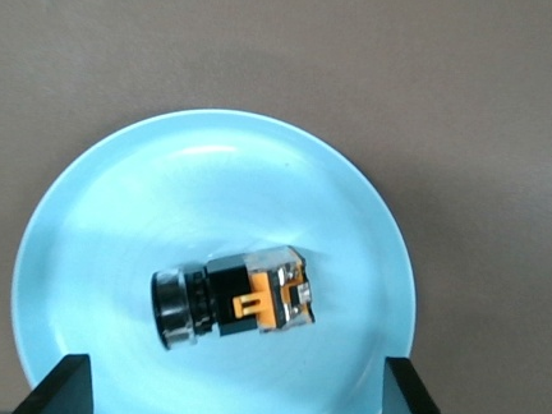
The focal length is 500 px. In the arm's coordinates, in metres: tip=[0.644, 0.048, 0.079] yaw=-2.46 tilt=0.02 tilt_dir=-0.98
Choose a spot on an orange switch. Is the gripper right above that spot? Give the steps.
Orange switch: pixel (239, 302)
Spot straight below the gripper: (244, 336)
Offset right in the image ≈ -0.002 m
Offset up in the image ≈ 0.015 m
Image right, in the arm's axes = (cos(yaw), sin(yaw)) = (cos(-2.46), sin(-2.46)) = (-0.777, -0.630)
Image up, in the arm's axes = (-sin(yaw), cos(yaw)) = (0.630, -0.777)
Move = offset right × image right + offset up × image up = -0.002 × (-0.777, -0.630) + 0.015 × (0.630, -0.777) = (0.011, -0.010) m
Goal = tip + move = (0.644, 0.048) + (0.011, -0.010) = (0.655, 0.038) m
Distance to move = √(0.011² + (-0.010)²) = 0.015 m
Lined up (within 0.02 m)? 0.015 < 0.02, so yes
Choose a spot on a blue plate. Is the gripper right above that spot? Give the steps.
Blue plate: pixel (110, 206)
Spot straight below the gripper: (244, 336)
Offset right in the image ≈ -0.063 m
Offset up in the image ≈ 0.055 m
Image right, in the arm's axes = (cos(yaw), sin(yaw)) = (cos(-2.46), sin(-2.46)) = (-0.777, -0.630)
Image up, in the arm's axes = (-sin(yaw), cos(yaw)) = (0.630, -0.777)
Move = offset right × image right + offset up × image up = -0.063 × (-0.777, -0.630) + 0.055 × (0.630, -0.777) = (0.084, -0.003) m
Goal = tip + move = (0.644, 0.048) + (0.084, -0.003) = (0.728, 0.045) m
Distance to move = √(0.084² + (-0.003)²) = 0.084 m
Lined up (within 0.02 m)? 0.084 ≥ 0.02, so no
